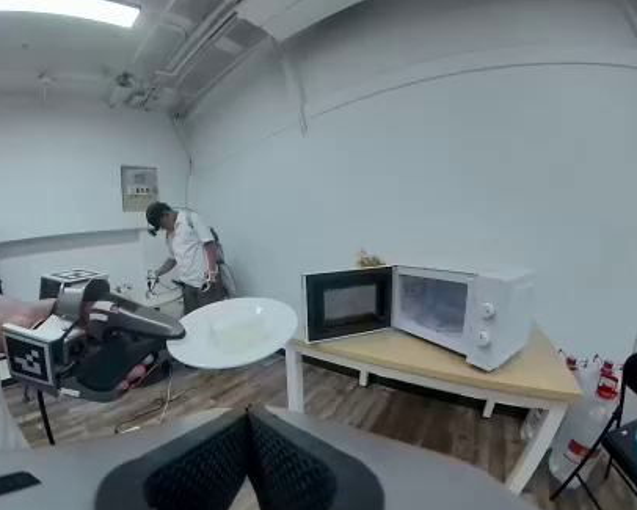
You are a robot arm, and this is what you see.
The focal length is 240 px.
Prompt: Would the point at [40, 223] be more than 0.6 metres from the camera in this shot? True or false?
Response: True

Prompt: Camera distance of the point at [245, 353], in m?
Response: 0.214

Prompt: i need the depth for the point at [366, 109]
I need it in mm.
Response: 1641

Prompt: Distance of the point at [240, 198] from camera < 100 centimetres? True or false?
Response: False

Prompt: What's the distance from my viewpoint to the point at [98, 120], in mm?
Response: 1845

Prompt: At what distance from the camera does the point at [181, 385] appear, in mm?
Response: 1506

